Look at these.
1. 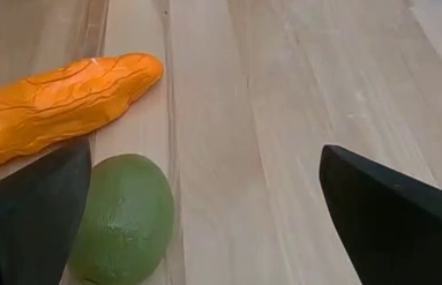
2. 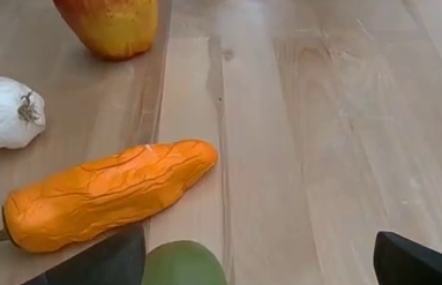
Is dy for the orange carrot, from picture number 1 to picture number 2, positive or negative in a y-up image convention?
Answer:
Negative.
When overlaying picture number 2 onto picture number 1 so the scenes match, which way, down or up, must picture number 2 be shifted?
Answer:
Up.
